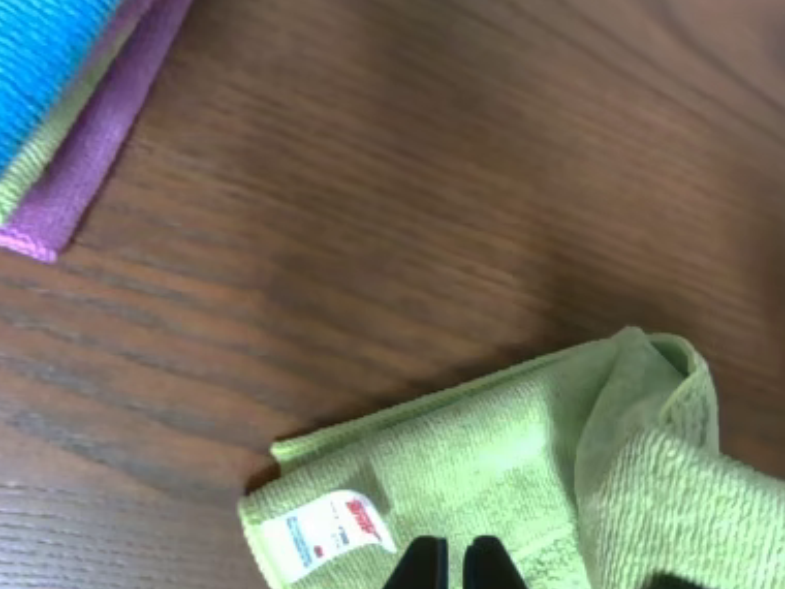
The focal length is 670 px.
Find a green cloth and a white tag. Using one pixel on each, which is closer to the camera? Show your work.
Green cloth: at (558, 457), depth ≈ 24.5 cm
White tag: at (333, 525), depth ≈ 21.9 cm
Compare the depths: 21.9 < 24.5
Answer: white tag
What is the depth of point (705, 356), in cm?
29.2
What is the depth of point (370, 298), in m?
0.237
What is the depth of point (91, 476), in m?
0.202
